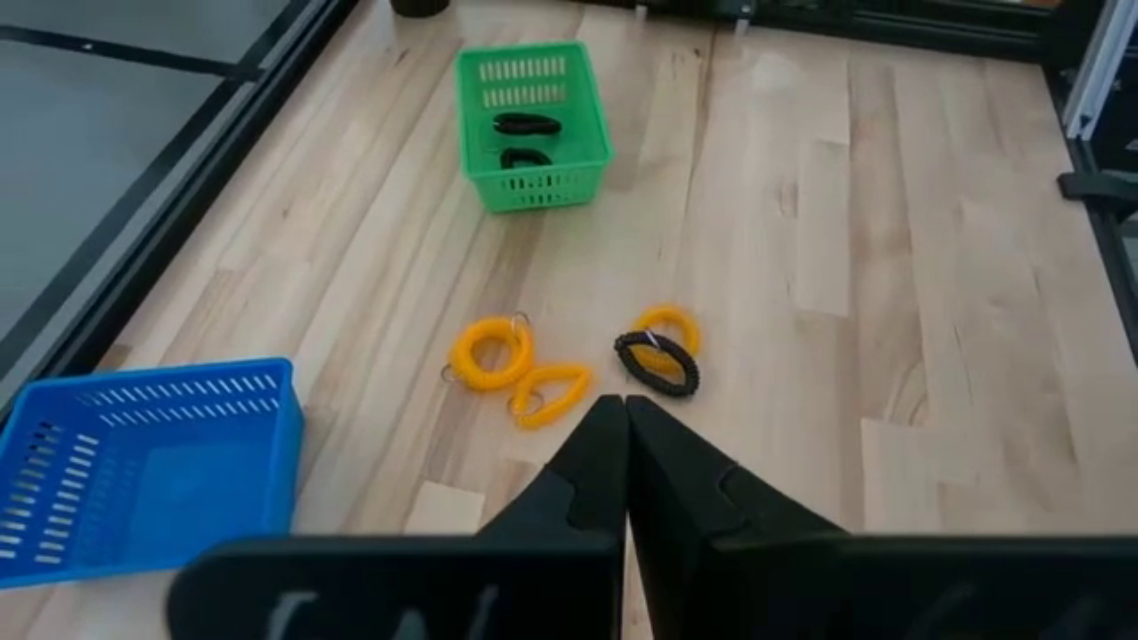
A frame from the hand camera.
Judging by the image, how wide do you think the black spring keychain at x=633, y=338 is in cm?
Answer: That'd be about 3.4 cm.
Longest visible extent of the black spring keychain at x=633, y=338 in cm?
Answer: Around 6.4 cm, longest side.
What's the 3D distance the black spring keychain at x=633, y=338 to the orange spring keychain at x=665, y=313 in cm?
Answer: I'd say 3.9 cm.
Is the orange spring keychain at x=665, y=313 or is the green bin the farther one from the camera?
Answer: The green bin is further.
